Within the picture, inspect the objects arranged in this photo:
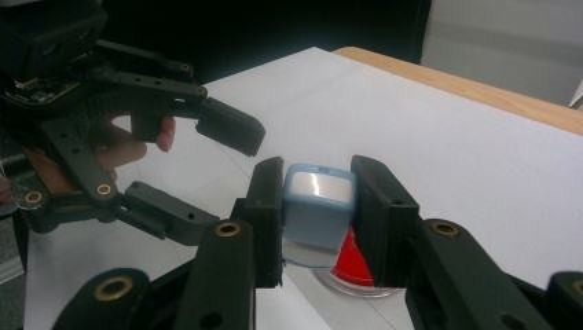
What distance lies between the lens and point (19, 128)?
13.5cm

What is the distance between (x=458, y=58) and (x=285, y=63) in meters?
1.371

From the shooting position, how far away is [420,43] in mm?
1561

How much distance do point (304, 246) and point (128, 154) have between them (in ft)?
0.517

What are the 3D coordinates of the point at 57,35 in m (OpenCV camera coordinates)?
(-0.091, -0.050, 0.116)

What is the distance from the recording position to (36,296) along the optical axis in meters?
0.226

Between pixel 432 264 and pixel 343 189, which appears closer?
pixel 432 264

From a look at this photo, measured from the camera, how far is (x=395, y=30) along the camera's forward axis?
4.187 feet

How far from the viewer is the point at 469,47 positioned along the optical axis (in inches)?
58.12

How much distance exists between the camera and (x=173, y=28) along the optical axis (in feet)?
2.061

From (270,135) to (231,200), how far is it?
110 millimetres

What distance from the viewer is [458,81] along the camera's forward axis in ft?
1.549

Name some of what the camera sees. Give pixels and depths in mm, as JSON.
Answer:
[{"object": "red dish", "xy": [352, 268], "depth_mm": 204}]

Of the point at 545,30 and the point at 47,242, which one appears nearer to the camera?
the point at 47,242

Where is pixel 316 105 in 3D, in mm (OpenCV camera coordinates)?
(36, -82, 414)

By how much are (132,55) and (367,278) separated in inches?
7.74

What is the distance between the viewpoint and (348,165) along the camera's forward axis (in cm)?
30.8

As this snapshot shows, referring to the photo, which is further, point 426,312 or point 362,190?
point 362,190
